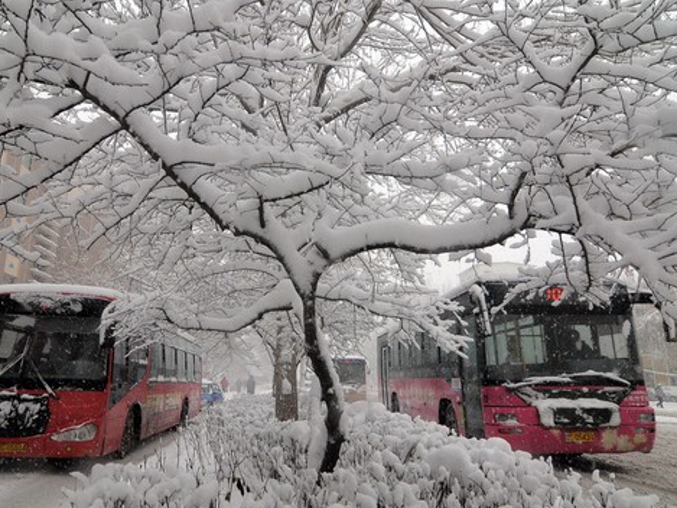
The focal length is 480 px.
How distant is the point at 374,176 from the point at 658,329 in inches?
1329

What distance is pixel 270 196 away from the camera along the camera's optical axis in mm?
3873

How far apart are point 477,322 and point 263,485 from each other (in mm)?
5889

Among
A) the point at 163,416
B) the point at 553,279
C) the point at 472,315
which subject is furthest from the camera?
the point at 163,416

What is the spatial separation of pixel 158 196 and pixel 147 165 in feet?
1.49

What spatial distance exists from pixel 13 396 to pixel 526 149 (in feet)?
25.9

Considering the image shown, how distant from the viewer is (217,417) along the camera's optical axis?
9121 millimetres

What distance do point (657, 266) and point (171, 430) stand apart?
49.6 ft

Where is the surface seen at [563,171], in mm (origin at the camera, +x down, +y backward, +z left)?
(-563, -3420, -1517)

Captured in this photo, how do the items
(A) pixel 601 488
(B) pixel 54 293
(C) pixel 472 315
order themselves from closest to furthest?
(A) pixel 601 488, (B) pixel 54 293, (C) pixel 472 315

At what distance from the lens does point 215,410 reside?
1094 cm

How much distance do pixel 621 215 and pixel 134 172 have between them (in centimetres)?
446

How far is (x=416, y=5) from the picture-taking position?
453 cm

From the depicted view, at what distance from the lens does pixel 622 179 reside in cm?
450

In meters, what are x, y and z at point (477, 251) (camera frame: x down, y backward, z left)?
(-0.02, -4.84, -1.34)

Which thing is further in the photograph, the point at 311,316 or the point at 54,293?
the point at 54,293

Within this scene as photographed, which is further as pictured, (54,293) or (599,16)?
(54,293)

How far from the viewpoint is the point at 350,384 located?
24333 mm

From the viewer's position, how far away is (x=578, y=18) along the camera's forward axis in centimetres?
418

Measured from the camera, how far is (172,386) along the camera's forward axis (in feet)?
43.2

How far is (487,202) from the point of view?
424 centimetres

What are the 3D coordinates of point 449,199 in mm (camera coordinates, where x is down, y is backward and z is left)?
(-883, -8040, -1792)
